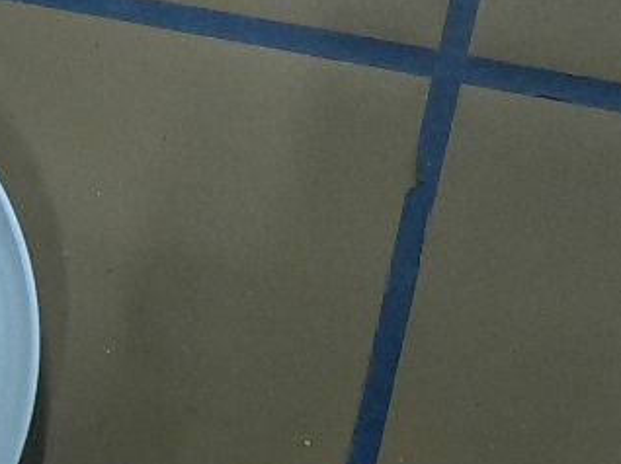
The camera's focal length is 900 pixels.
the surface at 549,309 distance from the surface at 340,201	0.081 m
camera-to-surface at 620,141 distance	0.332 m
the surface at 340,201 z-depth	0.327 m
